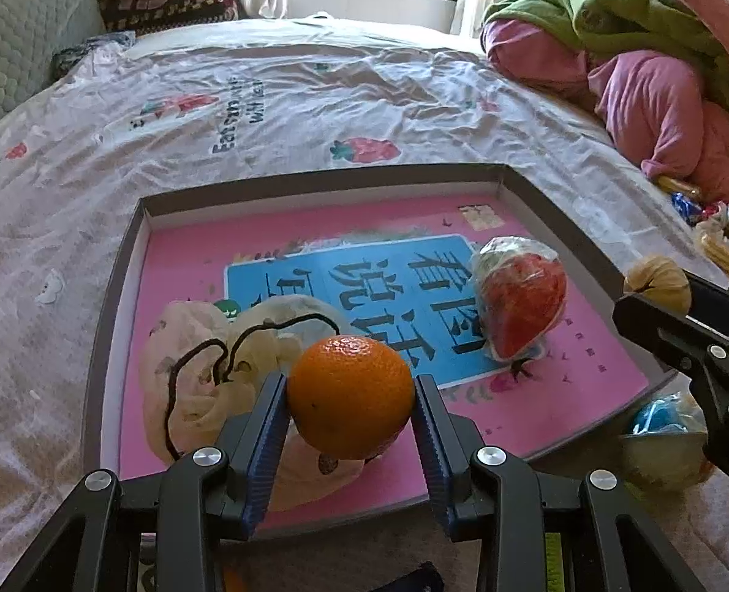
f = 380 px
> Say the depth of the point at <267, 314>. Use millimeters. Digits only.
148
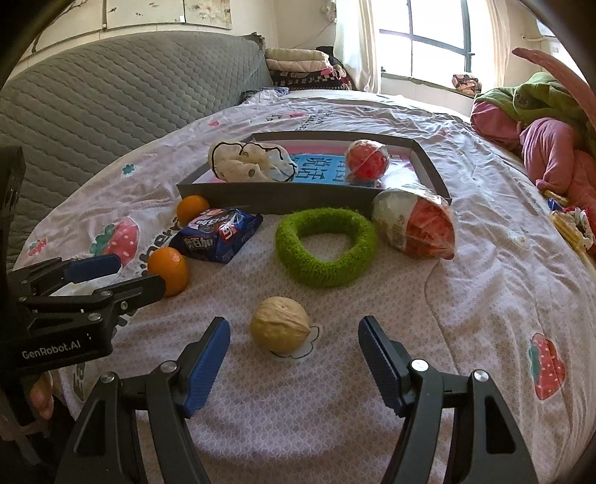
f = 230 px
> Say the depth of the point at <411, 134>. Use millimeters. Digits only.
447
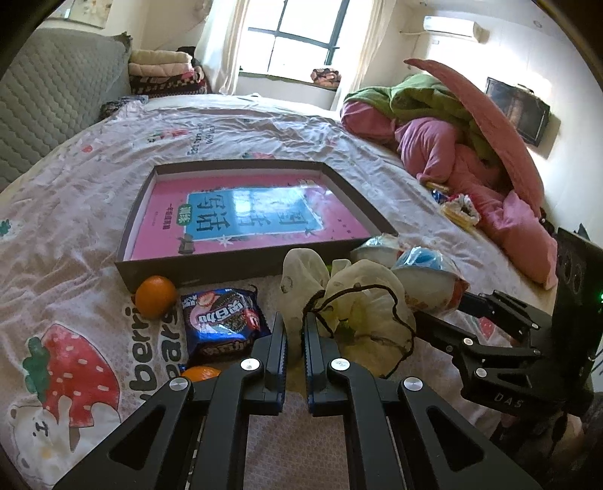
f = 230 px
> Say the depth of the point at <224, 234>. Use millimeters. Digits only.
249
